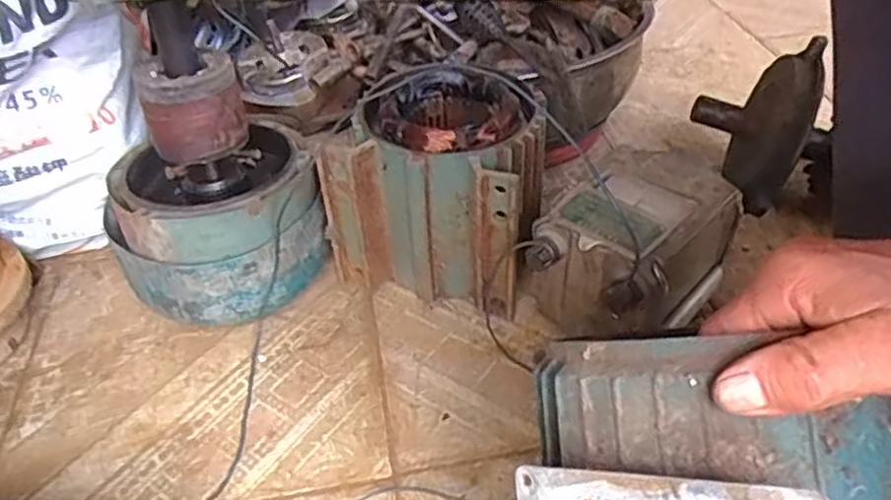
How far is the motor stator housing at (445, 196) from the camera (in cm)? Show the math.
Endpoints: (429, 64), (429, 301)
Physical span ≈ 21.5 cm
Span in the image = 301 - 64 = 237 px
Focal length ≈ 710 px
Distance from the camera = focal length * physical span / span in the image = 710 * 21.5 / 237 = 64.4 cm
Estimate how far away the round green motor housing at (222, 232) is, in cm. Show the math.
Endpoints: (103, 225), (325, 225)
Physical span ≈ 20.1 cm
Span in the image = 325 - 103 = 222 px
Distance from the camera = focal length * physical span / span in the image = 710 * 20.1 / 222 = 64.3 cm
